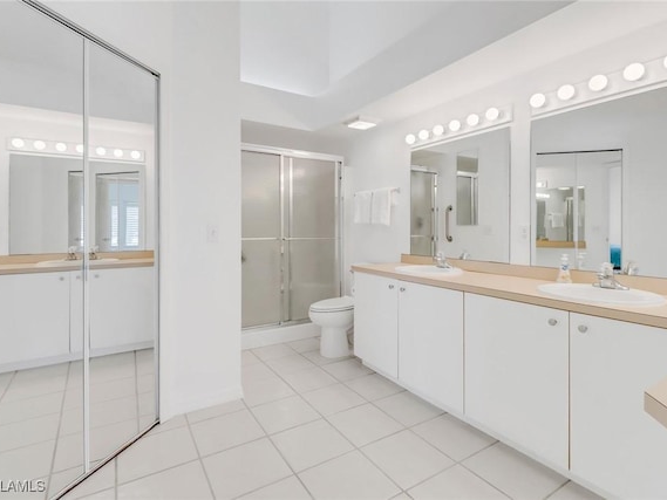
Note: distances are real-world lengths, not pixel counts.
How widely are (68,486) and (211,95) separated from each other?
215 cm

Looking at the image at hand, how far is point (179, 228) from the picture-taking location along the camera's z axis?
210 centimetres

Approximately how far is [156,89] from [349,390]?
7.56 feet

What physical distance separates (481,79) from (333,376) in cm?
239

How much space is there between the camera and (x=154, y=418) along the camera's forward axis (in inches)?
80.8

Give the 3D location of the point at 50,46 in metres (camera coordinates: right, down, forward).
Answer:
(-1.24, -0.89, 1.53)

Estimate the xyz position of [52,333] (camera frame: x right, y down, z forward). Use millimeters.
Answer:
(-1251, 371, 1553)

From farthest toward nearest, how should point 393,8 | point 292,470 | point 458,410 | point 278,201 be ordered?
point 278,201
point 393,8
point 458,410
point 292,470

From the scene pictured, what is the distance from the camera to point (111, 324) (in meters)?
1.81

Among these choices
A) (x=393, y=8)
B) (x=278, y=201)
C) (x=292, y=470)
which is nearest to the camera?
(x=292, y=470)

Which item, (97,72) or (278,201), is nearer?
(97,72)

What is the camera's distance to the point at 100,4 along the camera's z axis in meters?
1.63

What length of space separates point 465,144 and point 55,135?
252 cm

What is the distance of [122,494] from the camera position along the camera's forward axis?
149 cm

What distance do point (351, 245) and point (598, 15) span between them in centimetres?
276

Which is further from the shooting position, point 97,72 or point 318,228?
point 318,228

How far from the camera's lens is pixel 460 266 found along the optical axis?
266 centimetres

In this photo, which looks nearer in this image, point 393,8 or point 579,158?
point 579,158

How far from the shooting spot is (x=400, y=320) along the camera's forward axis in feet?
7.73

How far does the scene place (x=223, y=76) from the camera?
222 cm

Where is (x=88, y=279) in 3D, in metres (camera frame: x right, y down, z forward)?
(-1.16, 0.14, 1.65)

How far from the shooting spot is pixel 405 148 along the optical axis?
3.17 meters

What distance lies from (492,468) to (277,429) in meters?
1.13
